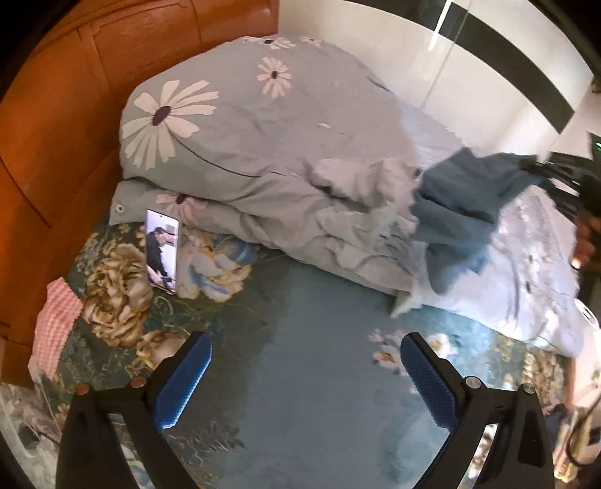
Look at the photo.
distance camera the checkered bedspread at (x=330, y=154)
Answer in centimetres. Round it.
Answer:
not in this picture
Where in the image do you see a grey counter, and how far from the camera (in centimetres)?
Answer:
grey counter not visible
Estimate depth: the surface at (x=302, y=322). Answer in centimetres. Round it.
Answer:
40
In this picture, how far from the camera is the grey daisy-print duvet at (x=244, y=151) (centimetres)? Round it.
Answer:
37
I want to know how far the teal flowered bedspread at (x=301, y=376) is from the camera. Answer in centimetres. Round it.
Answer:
37
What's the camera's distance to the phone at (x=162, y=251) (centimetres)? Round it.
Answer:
33
